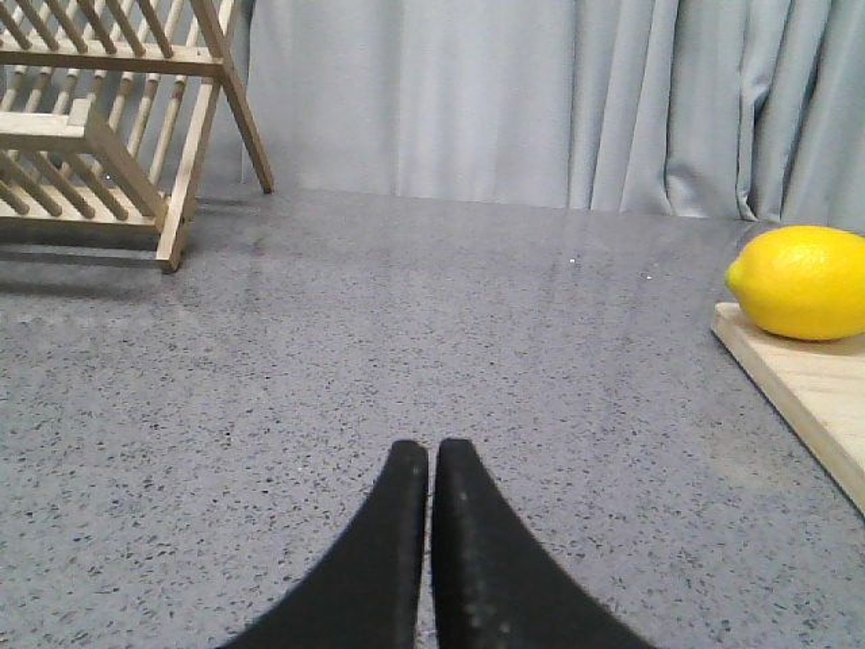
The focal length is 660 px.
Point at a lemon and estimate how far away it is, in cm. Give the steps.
Position in the image: (798, 280)
Edge pixels: (795, 226), (795, 337)
Apparent size = 337 - 226 = 111 px
Actual size ≈ 6.1 cm
Distance = focal length * actual size / apparent size = 660 * 6.1 / 111 = 36.3 cm
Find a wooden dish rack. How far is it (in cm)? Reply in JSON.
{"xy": [97, 192], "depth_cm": 43.4}
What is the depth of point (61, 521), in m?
0.241
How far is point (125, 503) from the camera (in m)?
0.251
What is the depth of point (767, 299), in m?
0.365
